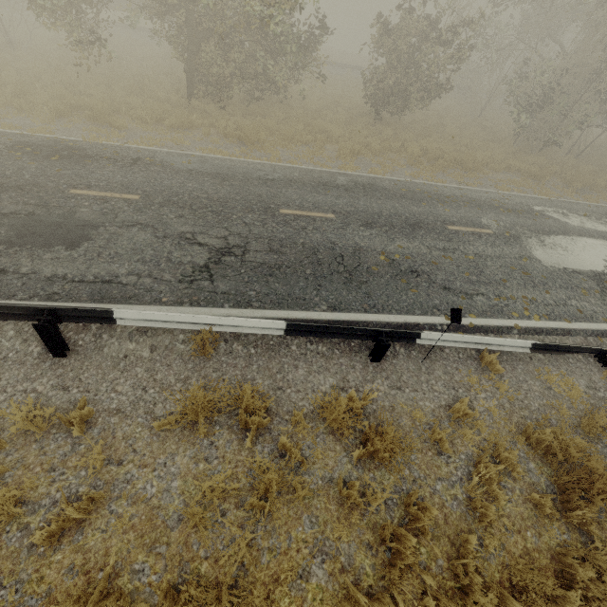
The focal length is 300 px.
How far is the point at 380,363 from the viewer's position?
17.7 ft

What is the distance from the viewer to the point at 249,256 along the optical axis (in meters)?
6.59

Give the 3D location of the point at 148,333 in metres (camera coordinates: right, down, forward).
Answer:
(-2.57, 0.50, 5.04)

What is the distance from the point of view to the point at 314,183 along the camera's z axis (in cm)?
982

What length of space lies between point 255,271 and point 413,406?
3877 millimetres

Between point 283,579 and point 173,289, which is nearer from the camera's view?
point 283,579

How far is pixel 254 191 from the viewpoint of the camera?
343 inches

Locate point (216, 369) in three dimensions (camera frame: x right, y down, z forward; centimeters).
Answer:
(-137, 104, 481)

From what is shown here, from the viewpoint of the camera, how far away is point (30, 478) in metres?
3.46

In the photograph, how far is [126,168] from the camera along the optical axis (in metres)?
8.52

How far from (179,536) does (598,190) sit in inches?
828

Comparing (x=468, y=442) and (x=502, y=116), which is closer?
(x=468, y=442)

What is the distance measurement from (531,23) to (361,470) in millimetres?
25803

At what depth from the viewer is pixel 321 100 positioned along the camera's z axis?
60.4ft

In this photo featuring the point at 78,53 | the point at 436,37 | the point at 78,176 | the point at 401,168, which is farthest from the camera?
the point at 78,53

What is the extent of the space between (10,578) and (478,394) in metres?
6.40

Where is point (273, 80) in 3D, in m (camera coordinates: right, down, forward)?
(-1.44, -10.79, 14.66)

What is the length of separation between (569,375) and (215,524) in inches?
266

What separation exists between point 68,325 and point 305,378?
12.9ft

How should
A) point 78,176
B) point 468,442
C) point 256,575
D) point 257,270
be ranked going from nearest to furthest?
1. point 256,575
2. point 468,442
3. point 257,270
4. point 78,176

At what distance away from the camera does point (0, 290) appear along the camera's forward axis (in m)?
5.01

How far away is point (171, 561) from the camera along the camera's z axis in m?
3.18

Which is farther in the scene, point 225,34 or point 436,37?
point 436,37
